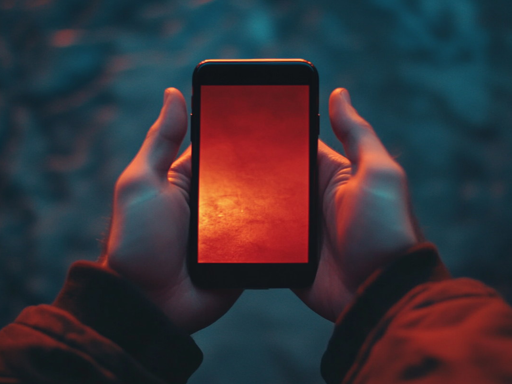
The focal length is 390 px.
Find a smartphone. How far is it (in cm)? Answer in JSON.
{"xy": [253, 174], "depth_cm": 23.2}
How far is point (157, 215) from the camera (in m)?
0.219
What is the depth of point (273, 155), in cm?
23.2
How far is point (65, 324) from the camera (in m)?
0.168
